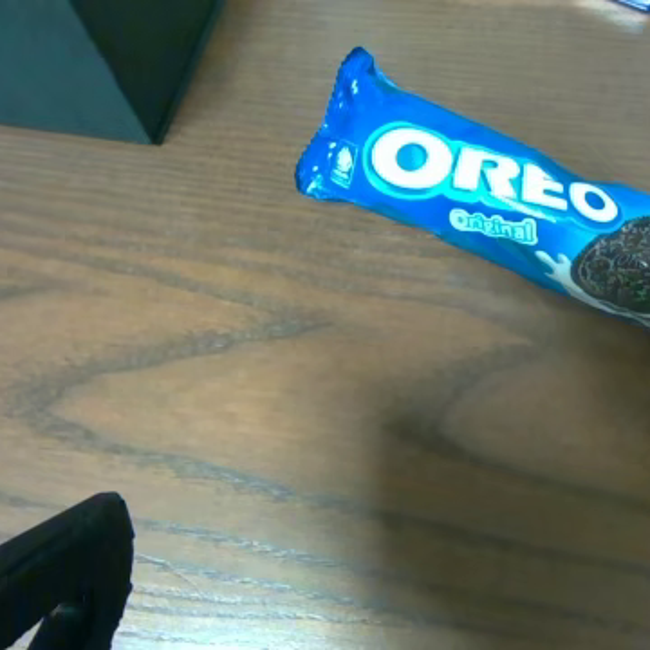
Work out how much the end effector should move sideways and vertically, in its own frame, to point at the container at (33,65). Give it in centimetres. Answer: It's 14.2 cm left and 6.8 cm up in the gripper's frame.
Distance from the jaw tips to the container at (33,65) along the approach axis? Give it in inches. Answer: 6.6 in or so.
